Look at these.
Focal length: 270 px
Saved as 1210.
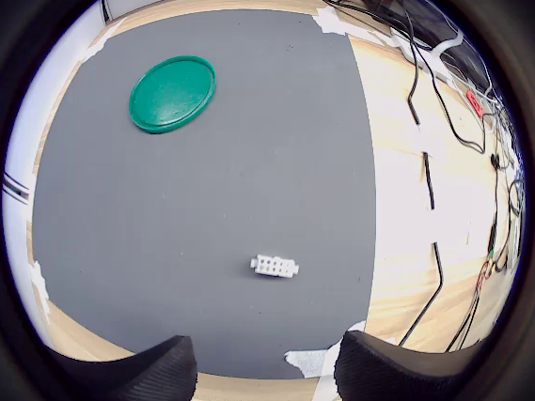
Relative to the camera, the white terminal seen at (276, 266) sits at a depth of 0.16 metres.
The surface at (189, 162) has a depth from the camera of 0.19 metres.
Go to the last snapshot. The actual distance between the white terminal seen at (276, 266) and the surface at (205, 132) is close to 0.12 metres.
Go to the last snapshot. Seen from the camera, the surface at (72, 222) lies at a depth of 0.18 metres.
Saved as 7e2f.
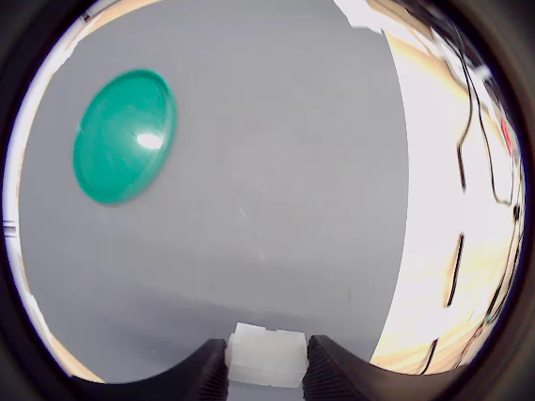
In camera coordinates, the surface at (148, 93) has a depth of 0.13 metres.
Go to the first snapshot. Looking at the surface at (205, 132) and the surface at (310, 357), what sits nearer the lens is the surface at (310, 357).
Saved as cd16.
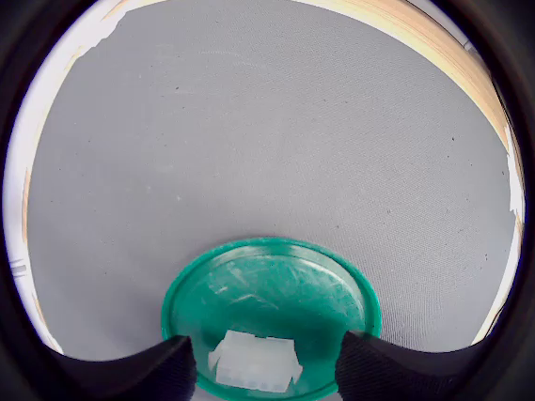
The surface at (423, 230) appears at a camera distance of 0.09 metres.
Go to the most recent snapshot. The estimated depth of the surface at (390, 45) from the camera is 0.09 metres.
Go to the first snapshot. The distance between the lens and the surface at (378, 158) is 0.20 metres.
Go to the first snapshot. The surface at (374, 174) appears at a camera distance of 0.20 metres.
